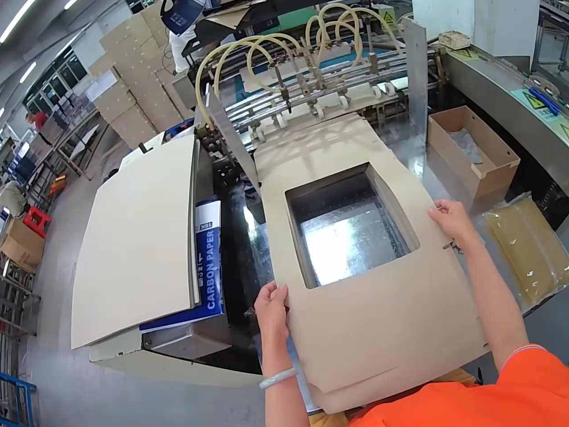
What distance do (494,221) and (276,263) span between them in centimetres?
54.0

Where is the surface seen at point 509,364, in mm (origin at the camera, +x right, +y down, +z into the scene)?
(280, 191, 222)

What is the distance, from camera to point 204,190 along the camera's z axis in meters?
0.736

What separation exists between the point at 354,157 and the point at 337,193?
0.396ft

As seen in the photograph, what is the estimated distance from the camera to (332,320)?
0.476 meters

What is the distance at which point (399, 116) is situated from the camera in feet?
2.865

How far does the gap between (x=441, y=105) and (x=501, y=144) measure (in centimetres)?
31.0

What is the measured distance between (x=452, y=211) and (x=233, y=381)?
106.3 cm

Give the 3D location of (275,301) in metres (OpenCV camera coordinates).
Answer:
(-0.018, 0.157, 0.482)

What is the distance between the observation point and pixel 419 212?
50.6 cm

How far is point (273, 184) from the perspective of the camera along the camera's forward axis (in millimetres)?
730

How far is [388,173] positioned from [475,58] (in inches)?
19.85

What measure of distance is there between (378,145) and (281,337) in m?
0.535

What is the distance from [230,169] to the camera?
1010mm

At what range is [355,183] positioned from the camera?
2.529 feet

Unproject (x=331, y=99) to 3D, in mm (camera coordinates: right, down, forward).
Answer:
(144, -375, 839)

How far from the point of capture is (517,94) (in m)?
0.466

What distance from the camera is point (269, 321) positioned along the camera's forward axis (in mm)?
451
